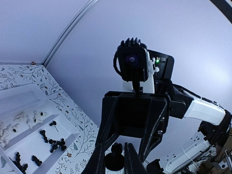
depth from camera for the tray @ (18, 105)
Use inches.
12.9 in
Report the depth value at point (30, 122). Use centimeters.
32.0 cm
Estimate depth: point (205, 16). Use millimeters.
466 mm
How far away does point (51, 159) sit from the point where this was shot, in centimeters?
28.6 cm
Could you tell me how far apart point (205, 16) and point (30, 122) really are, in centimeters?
87.0 cm
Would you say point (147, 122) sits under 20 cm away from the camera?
yes
